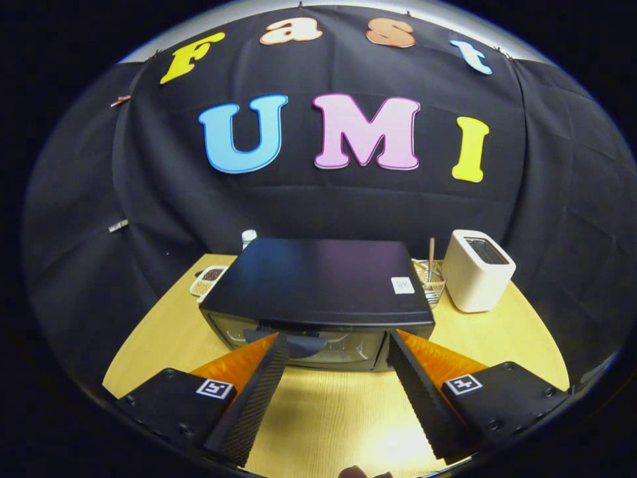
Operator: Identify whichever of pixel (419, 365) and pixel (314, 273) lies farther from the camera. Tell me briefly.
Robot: Pixel (314, 273).
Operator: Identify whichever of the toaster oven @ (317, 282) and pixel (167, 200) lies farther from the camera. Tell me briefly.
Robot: Pixel (167, 200).
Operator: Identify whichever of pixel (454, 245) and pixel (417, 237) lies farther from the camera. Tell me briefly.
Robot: Pixel (417, 237).
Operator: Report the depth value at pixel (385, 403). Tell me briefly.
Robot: Pixel (385, 403) sits about 0.216 metres away.
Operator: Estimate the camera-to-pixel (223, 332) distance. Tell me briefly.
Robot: Depth: 0.273 metres.
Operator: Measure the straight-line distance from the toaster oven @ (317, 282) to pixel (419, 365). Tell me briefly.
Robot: approx 0.218 metres
